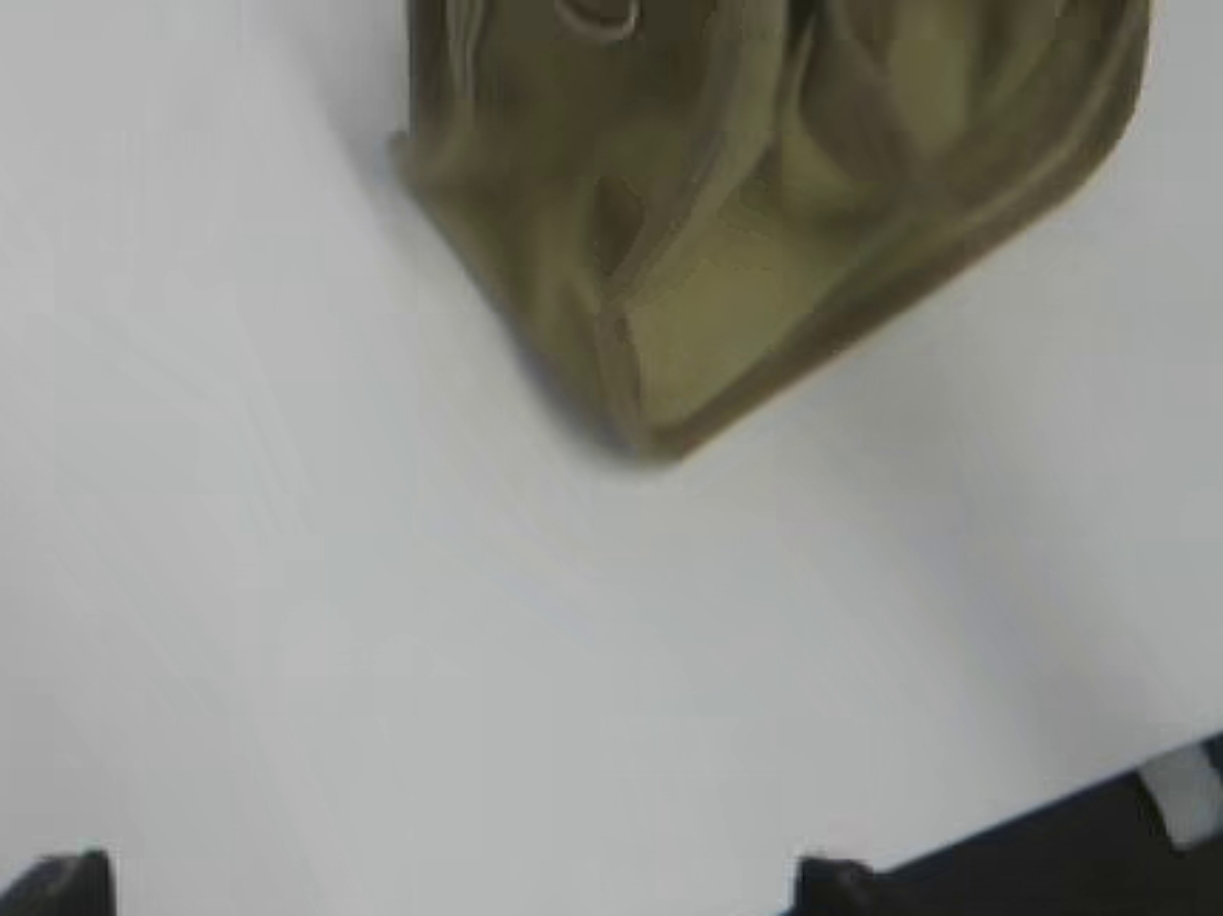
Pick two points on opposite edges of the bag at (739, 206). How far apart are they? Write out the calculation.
Physical span ≈ 22.0 cm
Opposite edges: (416, 206), (1056, 206)
Span in the image = 1056 − 416 = 640 px
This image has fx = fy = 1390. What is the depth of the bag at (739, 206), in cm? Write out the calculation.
Distance = focal length × physical span / span in the image = 1390 × 22.0 / 640 = 47.8 cm
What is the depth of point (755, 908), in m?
0.391
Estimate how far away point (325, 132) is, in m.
0.507
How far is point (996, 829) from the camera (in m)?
0.412
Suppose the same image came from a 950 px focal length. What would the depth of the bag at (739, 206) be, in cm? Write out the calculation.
Distance = focal length × physical span / span in the image = 950 × 22.0 / 640 = 32.7 cm
